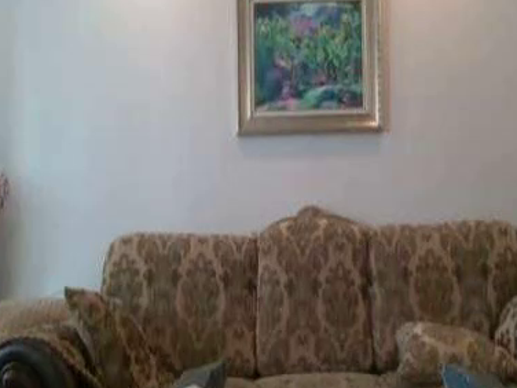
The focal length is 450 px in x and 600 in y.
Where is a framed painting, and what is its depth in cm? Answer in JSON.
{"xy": [308, 37], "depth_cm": 249.3}
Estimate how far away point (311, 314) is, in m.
2.074
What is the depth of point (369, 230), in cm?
223.4
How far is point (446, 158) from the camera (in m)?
2.474
